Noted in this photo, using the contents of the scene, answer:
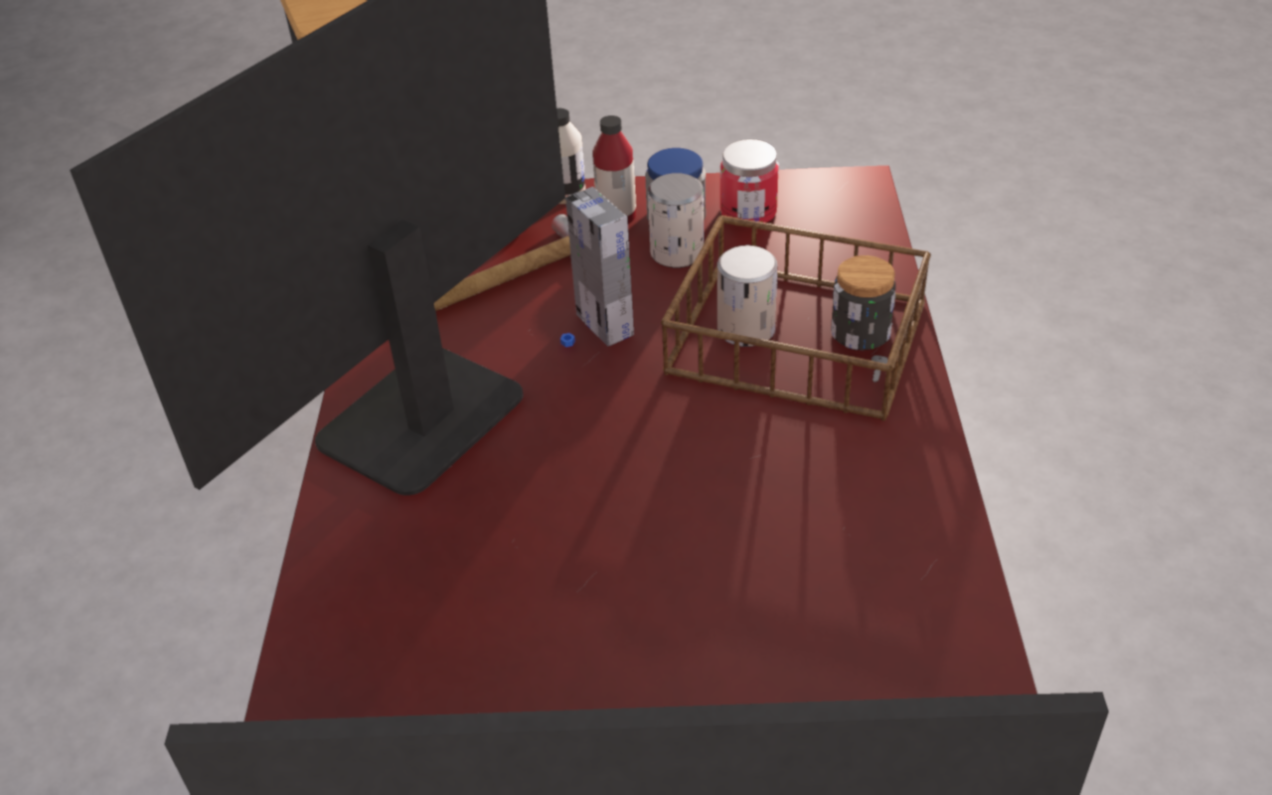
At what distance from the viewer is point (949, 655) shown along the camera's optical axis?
4.306 feet

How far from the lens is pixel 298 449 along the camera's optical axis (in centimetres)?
251.4

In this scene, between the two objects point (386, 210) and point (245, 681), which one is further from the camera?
point (245, 681)

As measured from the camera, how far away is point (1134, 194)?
3.016m

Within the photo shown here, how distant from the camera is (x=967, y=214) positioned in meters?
2.987

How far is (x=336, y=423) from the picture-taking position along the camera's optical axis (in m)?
1.587

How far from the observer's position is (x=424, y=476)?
151.5cm

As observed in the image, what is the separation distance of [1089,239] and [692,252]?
4.756ft

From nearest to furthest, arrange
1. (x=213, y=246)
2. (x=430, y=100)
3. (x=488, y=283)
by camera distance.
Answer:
1. (x=213, y=246)
2. (x=430, y=100)
3. (x=488, y=283)

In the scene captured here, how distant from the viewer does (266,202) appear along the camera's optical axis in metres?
1.253

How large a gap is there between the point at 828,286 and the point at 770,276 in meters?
0.170

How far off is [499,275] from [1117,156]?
194.8cm

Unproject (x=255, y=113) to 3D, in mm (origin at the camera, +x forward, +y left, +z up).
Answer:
(1202, 348, 260)

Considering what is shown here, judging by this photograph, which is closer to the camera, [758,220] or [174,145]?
[174,145]

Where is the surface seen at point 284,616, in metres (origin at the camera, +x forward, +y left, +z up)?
(1.385, 0.371, -0.231)

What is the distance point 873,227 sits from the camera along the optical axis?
1854 mm

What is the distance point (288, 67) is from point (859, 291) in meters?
0.727
